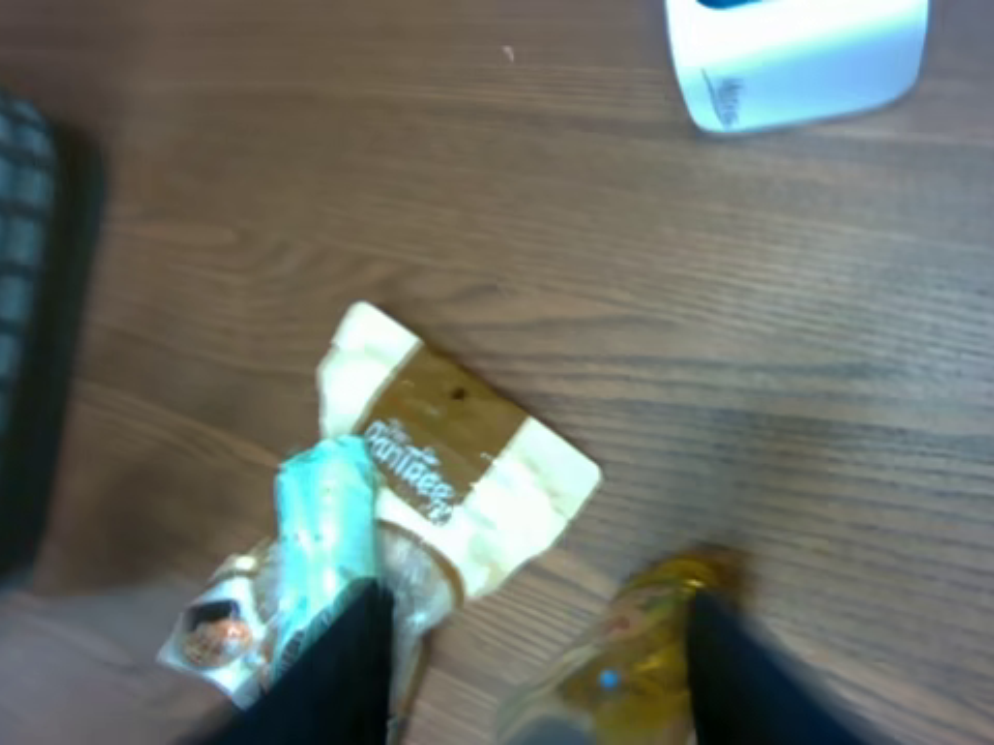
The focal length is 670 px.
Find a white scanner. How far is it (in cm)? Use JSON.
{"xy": [785, 63], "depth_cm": 24.9}
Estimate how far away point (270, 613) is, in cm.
36.0
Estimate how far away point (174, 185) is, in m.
0.437
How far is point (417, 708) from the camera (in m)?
0.350
